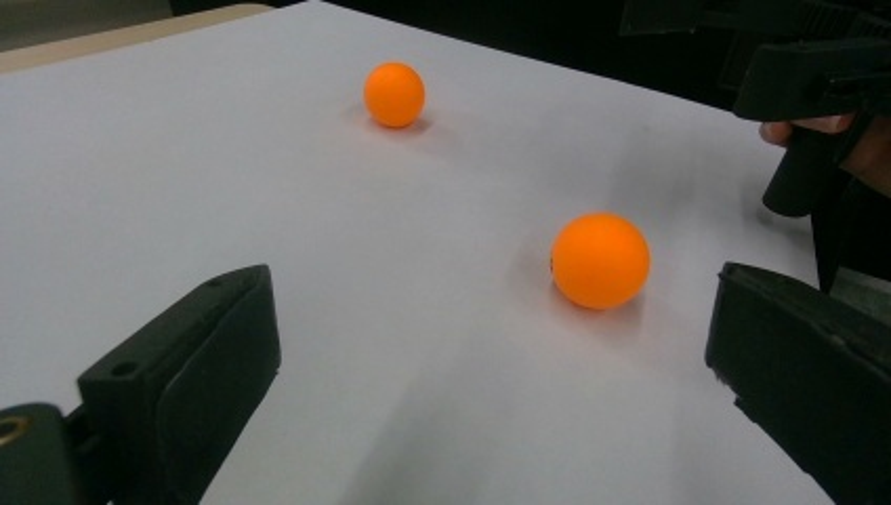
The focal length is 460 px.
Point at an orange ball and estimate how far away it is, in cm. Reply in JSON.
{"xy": [602, 251], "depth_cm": 17.7}
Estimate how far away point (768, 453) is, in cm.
16.0
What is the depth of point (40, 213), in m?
0.208
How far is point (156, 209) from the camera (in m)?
0.219
